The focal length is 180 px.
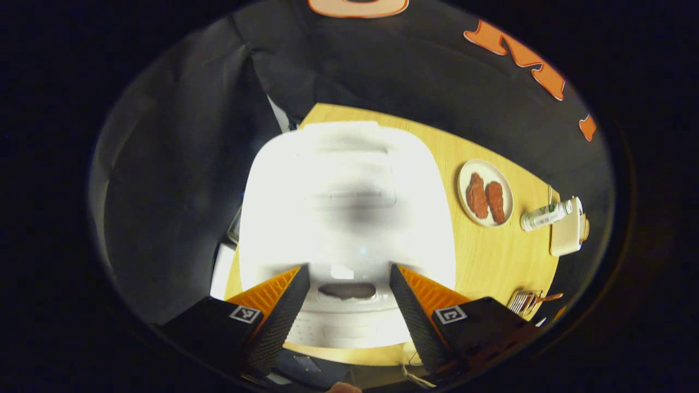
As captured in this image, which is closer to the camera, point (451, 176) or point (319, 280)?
point (319, 280)

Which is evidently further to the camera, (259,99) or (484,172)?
(259,99)

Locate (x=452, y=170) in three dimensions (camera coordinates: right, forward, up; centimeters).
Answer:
(27.7, 40.6, 9.4)

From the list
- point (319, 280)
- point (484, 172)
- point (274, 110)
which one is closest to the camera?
point (319, 280)

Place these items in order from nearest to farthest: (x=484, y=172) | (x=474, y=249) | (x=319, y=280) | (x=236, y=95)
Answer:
(x=319, y=280) < (x=474, y=249) < (x=484, y=172) < (x=236, y=95)

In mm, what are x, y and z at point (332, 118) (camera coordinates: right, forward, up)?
(-53, 494, 295)

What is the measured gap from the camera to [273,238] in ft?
0.522

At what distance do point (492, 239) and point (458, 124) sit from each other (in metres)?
0.405

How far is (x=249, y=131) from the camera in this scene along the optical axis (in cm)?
64.2

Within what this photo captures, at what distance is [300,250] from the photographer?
15.7 centimetres

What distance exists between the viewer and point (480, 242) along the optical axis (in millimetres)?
331

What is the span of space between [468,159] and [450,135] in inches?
4.30

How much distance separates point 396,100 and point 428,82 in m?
0.139

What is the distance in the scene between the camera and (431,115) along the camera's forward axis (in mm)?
454

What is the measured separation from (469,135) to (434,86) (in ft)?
0.743

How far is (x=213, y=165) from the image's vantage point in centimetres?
51.6

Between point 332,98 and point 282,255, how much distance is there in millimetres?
655

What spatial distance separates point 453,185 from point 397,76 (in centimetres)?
38.5

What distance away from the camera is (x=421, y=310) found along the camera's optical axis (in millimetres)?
74

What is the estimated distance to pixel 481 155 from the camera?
422mm

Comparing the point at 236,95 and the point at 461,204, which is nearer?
the point at 461,204

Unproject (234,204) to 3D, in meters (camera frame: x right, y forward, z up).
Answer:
(-0.569, 0.726, -0.023)

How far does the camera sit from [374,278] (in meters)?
0.152
